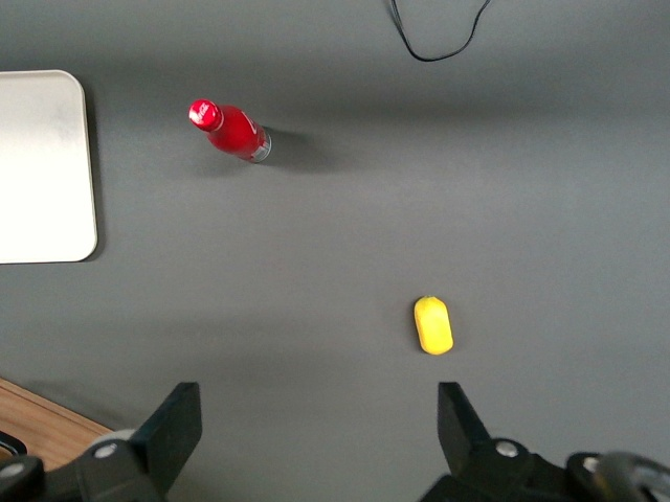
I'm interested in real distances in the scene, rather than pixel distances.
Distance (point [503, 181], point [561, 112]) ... 11.9cm
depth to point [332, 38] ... 55.6cm
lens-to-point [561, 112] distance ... 57.1cm
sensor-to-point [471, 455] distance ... 10.4cm
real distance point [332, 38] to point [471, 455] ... 56.3cm
